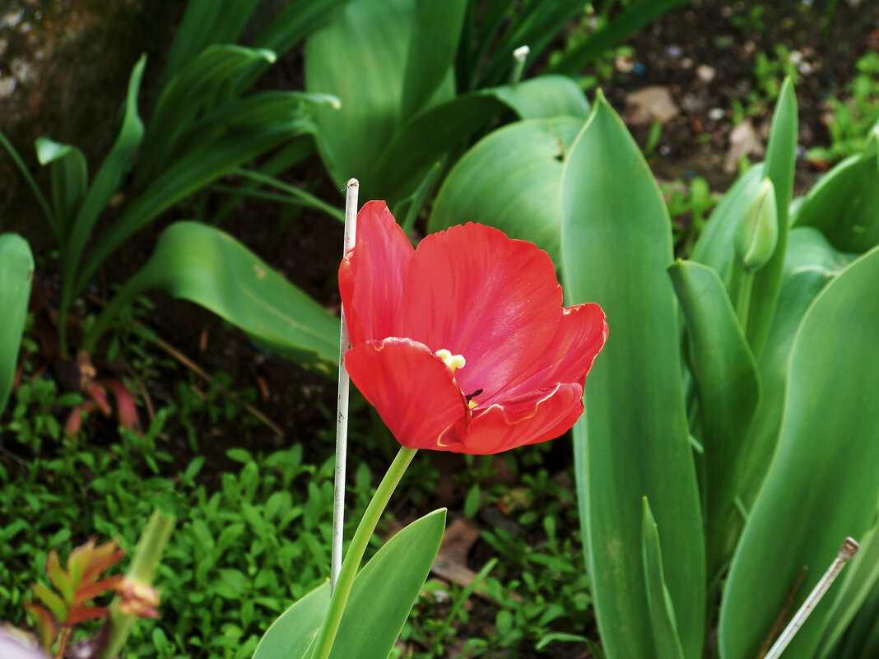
In this picture, how far from the camera is the thin plant stake @ (344, 410) in cm?
41.9

Say the depth of the spot at (581, 189). Give it in cm.
63.6

Say the depth of the tulip petal @ (482, 302). Give it in cm.
41.5

What's the distance to the tulip bud from the camera position in cm?
60.1

